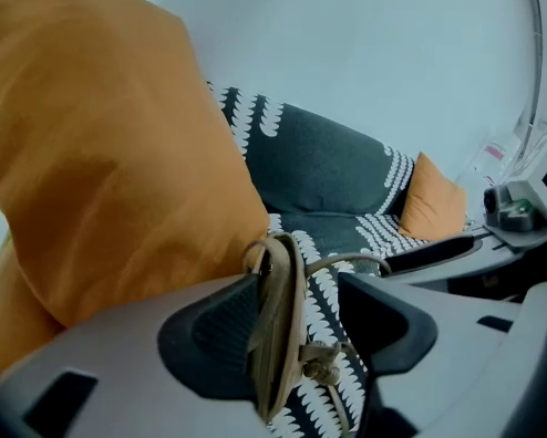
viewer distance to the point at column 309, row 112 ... 40 cm
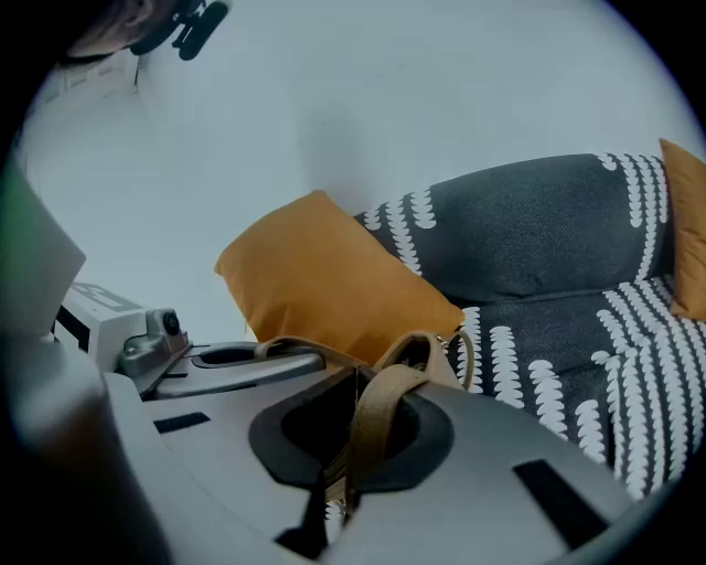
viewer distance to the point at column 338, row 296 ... 30 cm
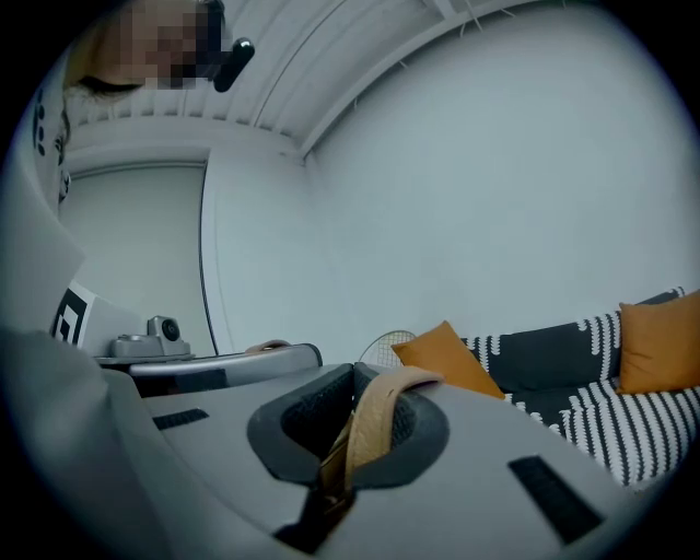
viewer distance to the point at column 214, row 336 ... 85 cm
